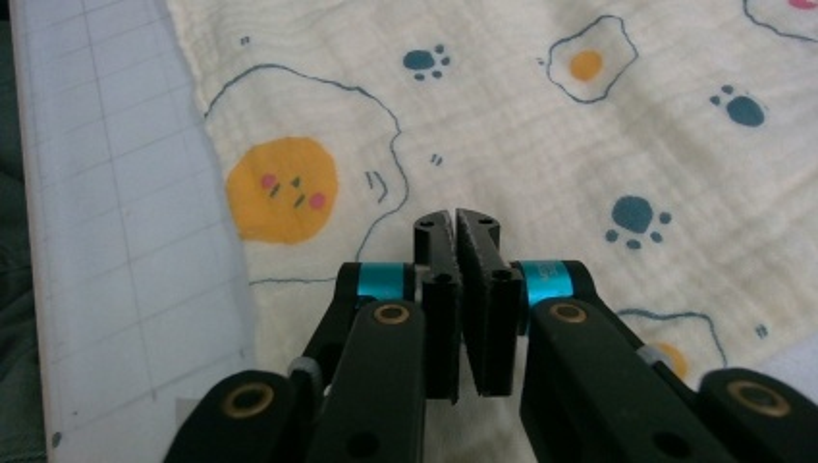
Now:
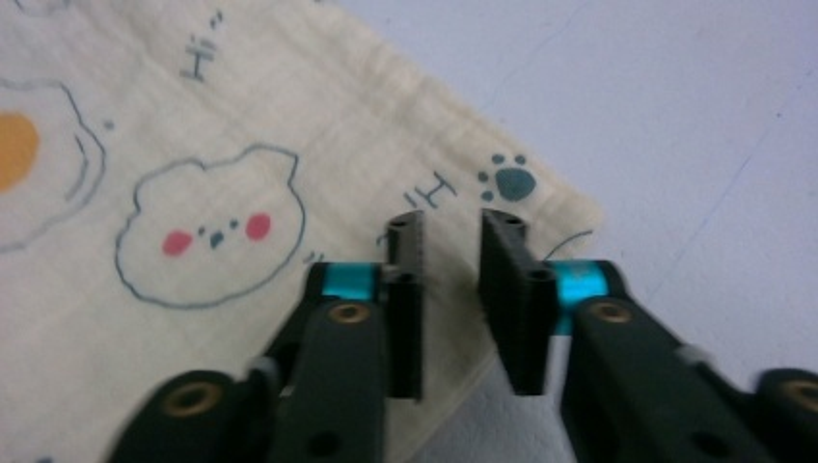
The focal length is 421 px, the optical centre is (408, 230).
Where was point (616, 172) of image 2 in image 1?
out of view
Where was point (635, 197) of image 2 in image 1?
out of view
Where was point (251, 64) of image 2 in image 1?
out of view
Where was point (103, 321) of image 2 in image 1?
[693, 58]
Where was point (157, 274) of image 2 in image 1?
[736, 38]
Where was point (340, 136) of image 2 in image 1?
out of view
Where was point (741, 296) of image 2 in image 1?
out of view
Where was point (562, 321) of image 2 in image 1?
on the gripper
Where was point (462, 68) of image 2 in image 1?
out of view
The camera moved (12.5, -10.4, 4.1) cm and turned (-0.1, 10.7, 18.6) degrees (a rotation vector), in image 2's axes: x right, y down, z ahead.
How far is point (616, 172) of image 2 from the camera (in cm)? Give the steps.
In image 1: out of view, so can't triangulate
Depth by eye ≈ 12.2 cm
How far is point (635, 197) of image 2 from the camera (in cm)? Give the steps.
In image 1: out of view, so can't triangulate
Depth by eye ≈ 11.9 cm
